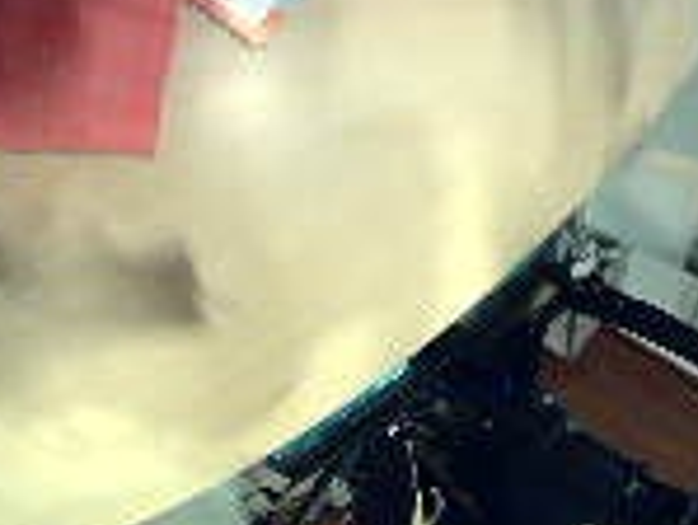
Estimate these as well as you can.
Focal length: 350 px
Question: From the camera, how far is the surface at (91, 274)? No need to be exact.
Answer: Roughly 8 cm

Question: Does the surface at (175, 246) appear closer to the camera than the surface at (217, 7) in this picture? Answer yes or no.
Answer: No

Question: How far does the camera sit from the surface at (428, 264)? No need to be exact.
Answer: Roughly 15 cm

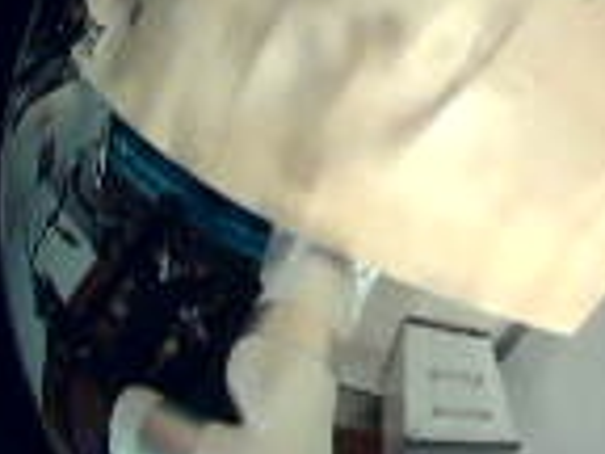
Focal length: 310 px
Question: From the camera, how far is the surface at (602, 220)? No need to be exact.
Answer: Roughly 24 cm

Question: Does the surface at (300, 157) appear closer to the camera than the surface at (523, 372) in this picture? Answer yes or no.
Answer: Yes

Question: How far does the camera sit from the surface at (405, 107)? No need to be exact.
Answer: Roughly 27 cm

